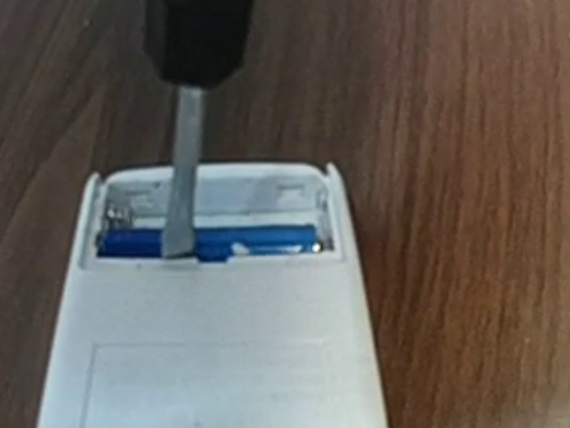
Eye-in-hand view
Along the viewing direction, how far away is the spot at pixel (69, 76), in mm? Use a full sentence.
In this image, the depth of the spot at pixel (69, 76) is roughly 196 millimeters.

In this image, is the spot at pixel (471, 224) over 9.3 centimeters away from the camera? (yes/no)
yes

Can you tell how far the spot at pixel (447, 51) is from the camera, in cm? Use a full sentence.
Along the camera's viewing axis, the spot at pixel (447, 51) is 16.0 centimeters out.

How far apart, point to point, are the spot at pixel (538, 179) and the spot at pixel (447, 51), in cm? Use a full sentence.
Going straight from the spot at pixel (538, 179) to the spot at pixel (447, 51) covers 4.0 centimeters.

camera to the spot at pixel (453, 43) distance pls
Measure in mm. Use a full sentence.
The z-distance from the camera to the spot at pixel (453, 43) is 160 millimeters.

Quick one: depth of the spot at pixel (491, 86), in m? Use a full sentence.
In this image, the depth of the spot at pixel (491, 86) is roughly 0.152 meters.

